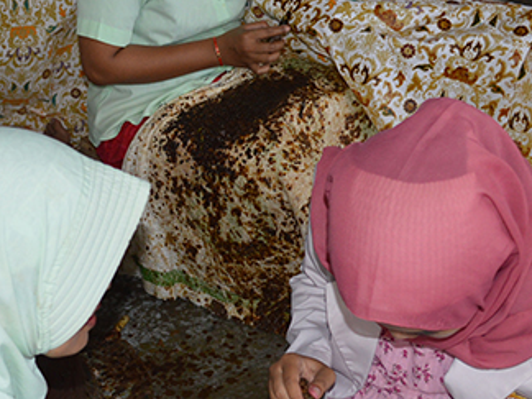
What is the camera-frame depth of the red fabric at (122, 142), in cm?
242.0
